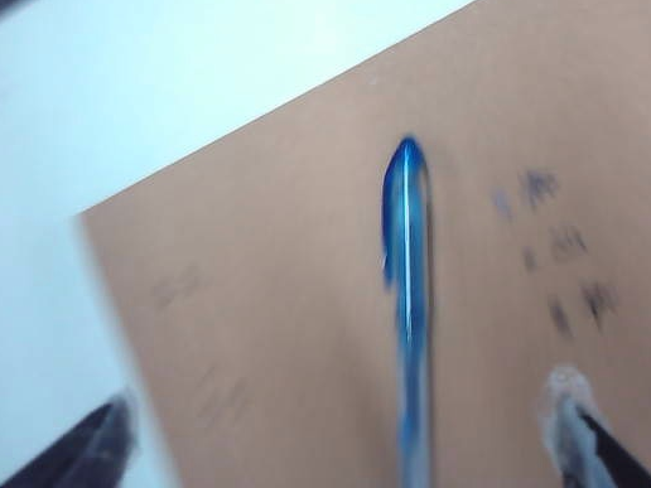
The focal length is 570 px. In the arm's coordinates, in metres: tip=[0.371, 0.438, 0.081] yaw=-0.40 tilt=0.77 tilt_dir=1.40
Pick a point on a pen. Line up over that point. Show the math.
Pen: at (406, 298)
Spot straight below the gripper: (428, 352)
Offset right in the image ≈ -0.006 m
Offset up in the image ≈ 0.018 m
Image right, in the arm's axes = (cos(yaw), sin(yaw)) = (cos(-0.40), sin(-0.40)) = (0.921, -0.389)
Image up, in the arm's axes = (-sin(yaw), cos(yaw)) = (0.389, 0.921)
Move = offset right * image right + offset up * image up = -0.006 * (0.921, -0.389) + 0.018 * (0.389, 0.921) = (0.001, 0.019) m
Goal = tip + move = (0.371, 0.438) + (0.001, 0.019) = (0.372, 0.457) m
Length of the move = sqrt(0.001^2 + 0.019^2) = 0.019 m
Already lined up (within 0.02 m)? 0.019 < 0.02, so yes
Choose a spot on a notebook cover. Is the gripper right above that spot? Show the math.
Notebook cover: at (263, 261)
Spot straight below the gripper: (428, 352)
Offset right in the image ≈ -0.065 m
Offset up in the image ≈ 0.031 m
Image right, in the arm's axes = (cos(yaw), sin(yaw)) = (cos(-0.40), sin(-0.40)) = (0.921, -0.389)
Image up, in the arm's axes = (-sin(yaw), cos(yaw)) = (0.389, 0.921)
Move = offset right * image right + offset up * image up = -0.065 * (0.921, -0.389) + 0.031 * (0.389, 0.921) = (-0.048, 0.054) m
Goal = tip + move = (0.371, 0.438) + (-0.048, 0.054) = (0.323, 0.492) m
Length of the move = sqrt((-0.048)^2 + 0.054^2) = 0.072 m
Lined up (within 0.02 m)? 0.072 >= 0.02, so no
